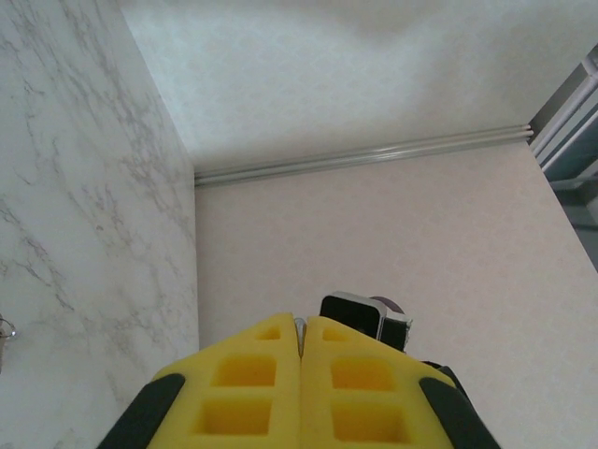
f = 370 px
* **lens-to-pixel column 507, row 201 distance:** 95.2cm.
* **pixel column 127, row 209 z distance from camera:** 50.3cm.
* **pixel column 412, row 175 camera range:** 99.5cm.
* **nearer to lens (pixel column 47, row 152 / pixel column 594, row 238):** Pixel column 47, row 152.
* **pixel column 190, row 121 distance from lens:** 82.2cm.
